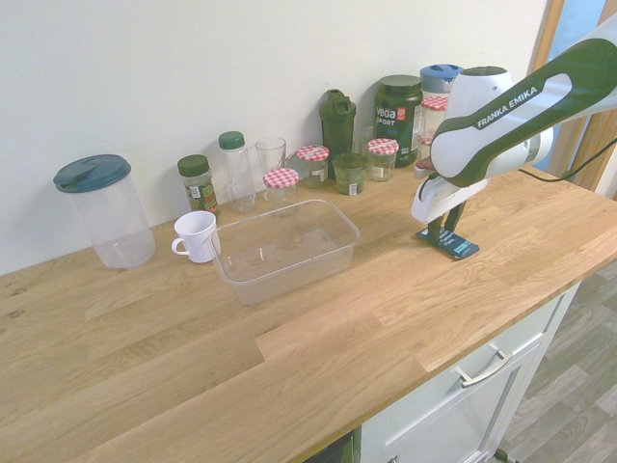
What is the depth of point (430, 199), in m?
0.652
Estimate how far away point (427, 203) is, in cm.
65.7
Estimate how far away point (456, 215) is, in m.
0.771
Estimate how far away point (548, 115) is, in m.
0.399
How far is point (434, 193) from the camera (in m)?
0.649
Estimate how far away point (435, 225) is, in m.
0.743
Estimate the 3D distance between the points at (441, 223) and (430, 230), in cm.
3.2
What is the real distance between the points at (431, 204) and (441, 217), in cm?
7.8
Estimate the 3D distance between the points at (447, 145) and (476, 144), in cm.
4.2
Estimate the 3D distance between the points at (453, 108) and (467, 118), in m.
0.122
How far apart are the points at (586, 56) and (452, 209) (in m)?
0.433
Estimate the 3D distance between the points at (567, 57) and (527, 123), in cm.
7.1
